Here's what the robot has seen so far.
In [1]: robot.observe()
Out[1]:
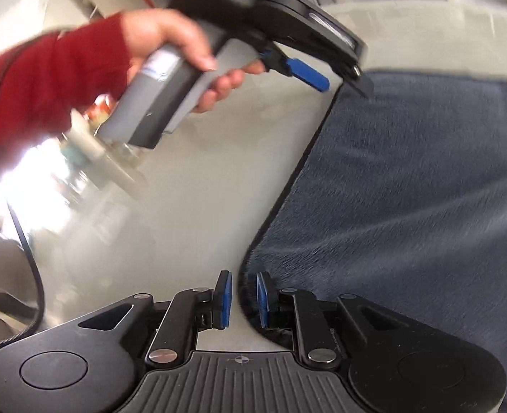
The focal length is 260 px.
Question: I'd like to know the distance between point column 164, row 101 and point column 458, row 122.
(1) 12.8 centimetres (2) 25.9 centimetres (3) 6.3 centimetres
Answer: 2

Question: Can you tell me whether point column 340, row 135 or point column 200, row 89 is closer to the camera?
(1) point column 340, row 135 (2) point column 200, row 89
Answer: 2

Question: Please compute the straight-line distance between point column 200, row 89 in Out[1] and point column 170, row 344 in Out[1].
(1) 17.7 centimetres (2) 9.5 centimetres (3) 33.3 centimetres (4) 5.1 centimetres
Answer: 1

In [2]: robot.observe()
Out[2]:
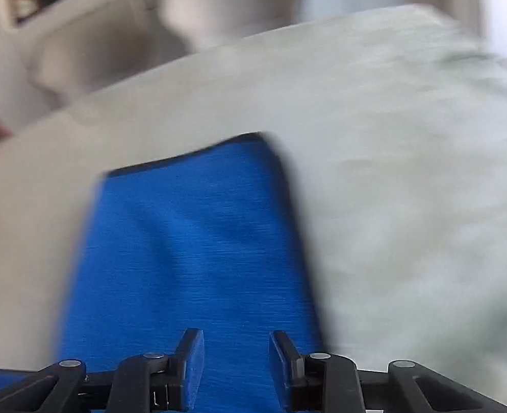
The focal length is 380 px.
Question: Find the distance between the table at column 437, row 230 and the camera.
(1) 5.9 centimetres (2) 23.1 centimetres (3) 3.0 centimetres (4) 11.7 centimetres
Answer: 2

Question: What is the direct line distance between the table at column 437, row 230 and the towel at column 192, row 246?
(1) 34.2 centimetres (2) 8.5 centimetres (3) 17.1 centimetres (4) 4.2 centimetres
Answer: 3

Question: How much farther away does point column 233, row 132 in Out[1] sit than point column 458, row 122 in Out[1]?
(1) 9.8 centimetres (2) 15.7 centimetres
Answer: 2

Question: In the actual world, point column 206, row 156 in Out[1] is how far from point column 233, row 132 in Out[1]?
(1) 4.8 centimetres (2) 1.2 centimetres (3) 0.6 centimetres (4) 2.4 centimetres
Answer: 1

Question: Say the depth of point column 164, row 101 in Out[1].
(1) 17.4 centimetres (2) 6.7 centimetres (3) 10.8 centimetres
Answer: 1

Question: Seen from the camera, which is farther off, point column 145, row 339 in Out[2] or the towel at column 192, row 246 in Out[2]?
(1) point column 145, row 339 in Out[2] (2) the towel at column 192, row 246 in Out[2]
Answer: 2

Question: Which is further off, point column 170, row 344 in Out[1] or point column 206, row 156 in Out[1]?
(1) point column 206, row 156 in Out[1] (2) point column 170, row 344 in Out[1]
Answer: 1

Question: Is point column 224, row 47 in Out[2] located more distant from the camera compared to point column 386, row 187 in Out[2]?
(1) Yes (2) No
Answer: 1

